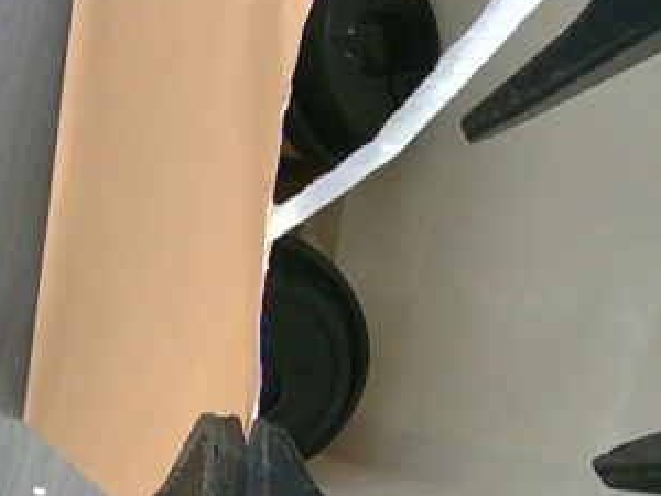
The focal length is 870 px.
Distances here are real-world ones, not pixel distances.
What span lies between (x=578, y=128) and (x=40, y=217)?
22.8 centimetres

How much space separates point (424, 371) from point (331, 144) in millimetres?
89

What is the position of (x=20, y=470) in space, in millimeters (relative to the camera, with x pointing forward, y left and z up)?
(365, 137, -98)

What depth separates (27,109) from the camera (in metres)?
0.38

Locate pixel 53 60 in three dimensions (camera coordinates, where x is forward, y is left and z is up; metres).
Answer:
(0.386, 0.124, 0.083)

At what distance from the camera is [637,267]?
0.26m

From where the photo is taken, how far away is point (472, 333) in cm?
30.4

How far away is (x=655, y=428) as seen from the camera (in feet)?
0.81

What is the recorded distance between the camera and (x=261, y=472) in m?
0.11

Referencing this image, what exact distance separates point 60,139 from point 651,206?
0.772ft

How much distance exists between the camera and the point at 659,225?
262 mm

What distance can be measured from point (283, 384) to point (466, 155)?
10.8cm

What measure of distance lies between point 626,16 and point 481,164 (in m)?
0.15

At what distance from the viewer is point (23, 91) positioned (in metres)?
0.38

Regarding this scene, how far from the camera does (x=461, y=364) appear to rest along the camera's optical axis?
0.996ft

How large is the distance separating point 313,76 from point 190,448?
20.5 centimetres

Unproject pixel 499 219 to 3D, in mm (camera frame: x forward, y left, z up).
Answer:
(307, -58, 9)

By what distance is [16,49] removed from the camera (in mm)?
378
